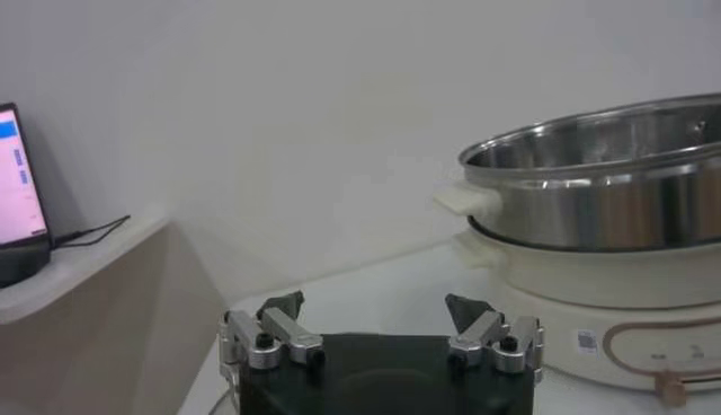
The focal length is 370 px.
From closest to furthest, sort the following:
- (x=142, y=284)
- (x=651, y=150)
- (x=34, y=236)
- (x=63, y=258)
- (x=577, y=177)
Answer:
(x=577, y=177) < (x=651, y=150) < (x=63, y=258) < (x=34, y=236) < (x=142, y=284)

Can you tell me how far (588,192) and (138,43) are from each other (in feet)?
2.348

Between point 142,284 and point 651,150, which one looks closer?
point 651,150

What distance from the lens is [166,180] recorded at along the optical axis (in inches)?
27.28

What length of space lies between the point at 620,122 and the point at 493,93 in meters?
0.240

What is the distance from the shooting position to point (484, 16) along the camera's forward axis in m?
0.647

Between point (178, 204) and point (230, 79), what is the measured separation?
0.255 metres

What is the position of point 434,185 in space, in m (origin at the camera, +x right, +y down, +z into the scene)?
(0.139, -0.045, 0.719)

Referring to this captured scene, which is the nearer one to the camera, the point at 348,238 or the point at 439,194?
the point at 439,194

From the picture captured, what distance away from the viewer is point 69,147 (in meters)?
0.671

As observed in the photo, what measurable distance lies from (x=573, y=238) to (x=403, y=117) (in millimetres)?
435

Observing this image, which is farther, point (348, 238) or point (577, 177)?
point (348, 238)

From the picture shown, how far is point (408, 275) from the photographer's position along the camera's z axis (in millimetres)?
662

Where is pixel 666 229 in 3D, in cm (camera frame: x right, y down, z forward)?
(23.1, 1.6, 27.9)

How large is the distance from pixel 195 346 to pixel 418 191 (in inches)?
22.42

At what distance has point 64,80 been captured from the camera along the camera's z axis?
64.3 centimetres

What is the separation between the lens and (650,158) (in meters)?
0.271

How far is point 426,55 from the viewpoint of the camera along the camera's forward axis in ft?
2.164

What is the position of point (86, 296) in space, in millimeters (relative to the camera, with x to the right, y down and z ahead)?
(-558, 175, 741)

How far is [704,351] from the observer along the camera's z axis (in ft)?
0.969

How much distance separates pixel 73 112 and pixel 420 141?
630 millimetres

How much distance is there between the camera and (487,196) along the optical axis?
352 millimetres

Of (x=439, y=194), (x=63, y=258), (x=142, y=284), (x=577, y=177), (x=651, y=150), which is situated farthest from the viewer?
(x=142, y=284)
